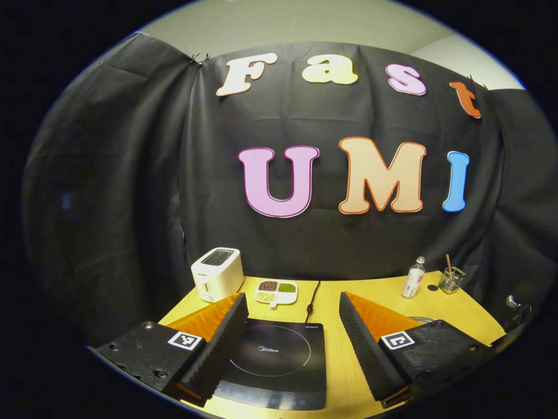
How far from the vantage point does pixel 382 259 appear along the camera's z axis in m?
0.636

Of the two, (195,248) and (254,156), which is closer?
(254,156)

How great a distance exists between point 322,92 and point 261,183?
47.9cm

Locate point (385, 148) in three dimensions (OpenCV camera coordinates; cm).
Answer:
(37.4, -25.3, 55.1)

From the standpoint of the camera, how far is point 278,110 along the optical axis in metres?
0.622

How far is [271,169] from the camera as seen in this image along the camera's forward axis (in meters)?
0.673

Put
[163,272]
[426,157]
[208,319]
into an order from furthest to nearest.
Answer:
[163,272], [426,157], [208,319]

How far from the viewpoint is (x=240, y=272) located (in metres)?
0.691

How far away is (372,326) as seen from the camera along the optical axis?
79 mm

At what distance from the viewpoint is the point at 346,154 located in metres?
0.591

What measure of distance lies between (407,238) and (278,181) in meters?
0.562

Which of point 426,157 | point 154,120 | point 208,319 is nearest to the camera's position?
point 208,319

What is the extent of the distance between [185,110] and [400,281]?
136.2 cm

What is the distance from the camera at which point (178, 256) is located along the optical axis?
30.33 inches

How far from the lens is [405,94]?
0.476 meters

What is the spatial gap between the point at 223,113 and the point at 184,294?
3.227ft

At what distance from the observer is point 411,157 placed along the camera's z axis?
0.517m

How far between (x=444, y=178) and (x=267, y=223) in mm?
746

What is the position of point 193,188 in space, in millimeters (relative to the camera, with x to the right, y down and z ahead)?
(-381, -107, 761)

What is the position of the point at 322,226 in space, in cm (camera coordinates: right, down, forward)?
(15.8, 7.1, 66.3)

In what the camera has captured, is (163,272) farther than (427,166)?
Yes

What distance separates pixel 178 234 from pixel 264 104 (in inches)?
29.22
